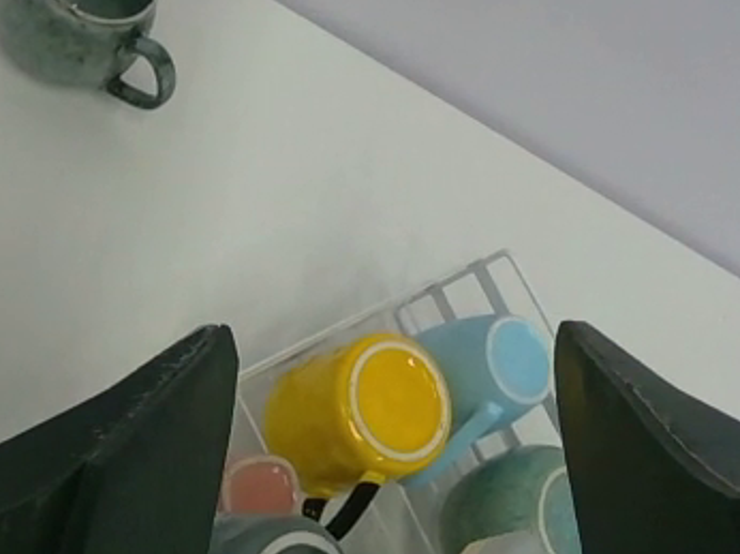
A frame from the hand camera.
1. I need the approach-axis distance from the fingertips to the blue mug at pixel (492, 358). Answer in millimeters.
190mm
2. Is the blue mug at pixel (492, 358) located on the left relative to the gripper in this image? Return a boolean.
False
